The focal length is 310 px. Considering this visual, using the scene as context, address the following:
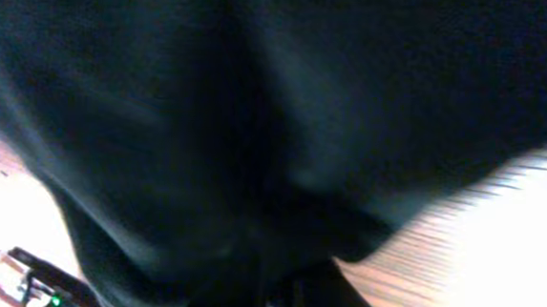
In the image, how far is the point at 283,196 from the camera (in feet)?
0.313

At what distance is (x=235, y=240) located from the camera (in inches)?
4.46

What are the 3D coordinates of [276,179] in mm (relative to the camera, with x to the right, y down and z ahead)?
(1, 8, 92)

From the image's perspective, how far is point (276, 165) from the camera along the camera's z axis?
0.289 ft

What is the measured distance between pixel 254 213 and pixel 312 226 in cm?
2.0

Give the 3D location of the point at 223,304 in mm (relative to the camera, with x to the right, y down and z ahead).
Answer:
(-8, 24, 50)

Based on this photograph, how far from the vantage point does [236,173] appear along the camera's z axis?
0.098m

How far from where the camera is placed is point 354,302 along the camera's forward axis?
50 millimetres

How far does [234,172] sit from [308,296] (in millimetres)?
53

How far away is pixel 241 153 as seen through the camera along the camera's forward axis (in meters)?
0.092

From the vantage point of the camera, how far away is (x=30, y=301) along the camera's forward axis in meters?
0.538

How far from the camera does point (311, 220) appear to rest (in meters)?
0.095

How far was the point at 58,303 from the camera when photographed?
52.1 centimetres

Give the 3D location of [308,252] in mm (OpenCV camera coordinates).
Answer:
(8, 21, 67)
